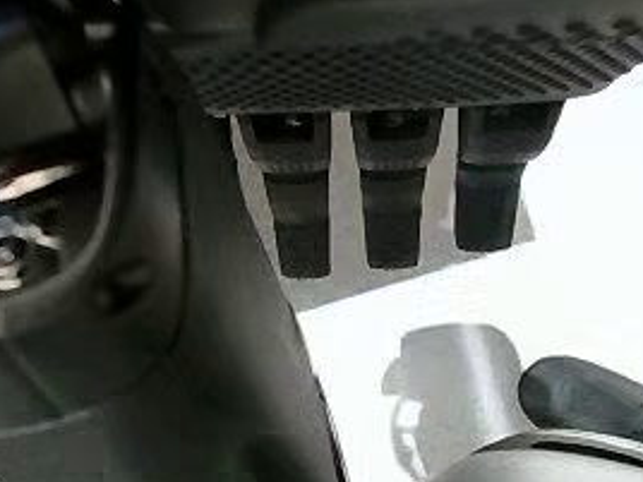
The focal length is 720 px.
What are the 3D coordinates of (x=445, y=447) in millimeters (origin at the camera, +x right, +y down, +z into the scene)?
(109, 180, 611)

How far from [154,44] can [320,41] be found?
16 mm

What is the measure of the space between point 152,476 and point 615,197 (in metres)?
0.619

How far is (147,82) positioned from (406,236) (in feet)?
0.454

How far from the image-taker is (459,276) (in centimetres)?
64.8

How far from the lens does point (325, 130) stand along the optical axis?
0.148 m

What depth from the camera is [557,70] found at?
0.257 feet

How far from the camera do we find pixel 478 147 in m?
0.154

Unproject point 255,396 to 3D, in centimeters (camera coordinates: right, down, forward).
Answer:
(-0.6, 1.5, 6.9)

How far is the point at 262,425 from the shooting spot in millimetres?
72

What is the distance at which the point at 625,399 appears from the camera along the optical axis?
0.519 m

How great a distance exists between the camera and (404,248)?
19.2 cm

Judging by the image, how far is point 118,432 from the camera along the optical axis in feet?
0.200

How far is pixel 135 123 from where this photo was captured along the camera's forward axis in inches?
2.06

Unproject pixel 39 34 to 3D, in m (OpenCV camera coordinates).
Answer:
(-0.018, -0.013, 0.051)

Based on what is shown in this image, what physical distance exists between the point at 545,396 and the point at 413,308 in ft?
0.491
